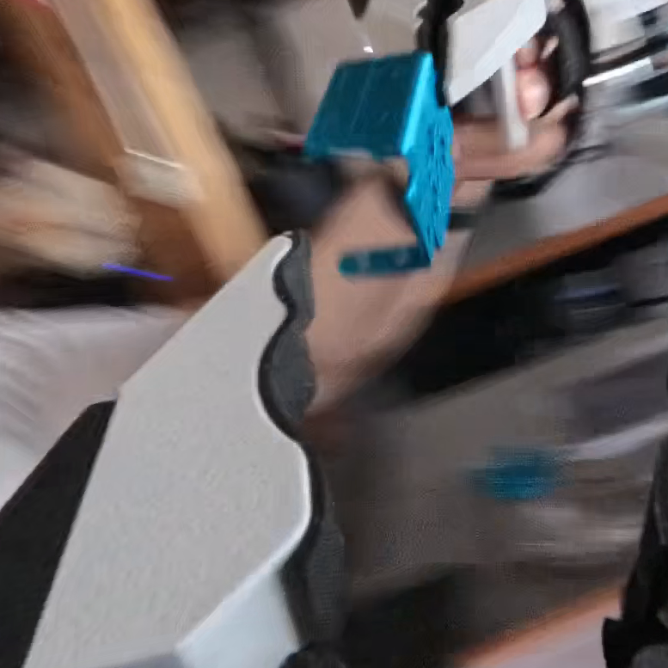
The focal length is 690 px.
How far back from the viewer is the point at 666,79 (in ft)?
10.992

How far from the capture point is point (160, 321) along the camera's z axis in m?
0.528

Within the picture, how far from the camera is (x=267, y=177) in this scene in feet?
5.007

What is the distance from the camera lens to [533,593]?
46.9 cm

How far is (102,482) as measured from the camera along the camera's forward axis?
0.087 m
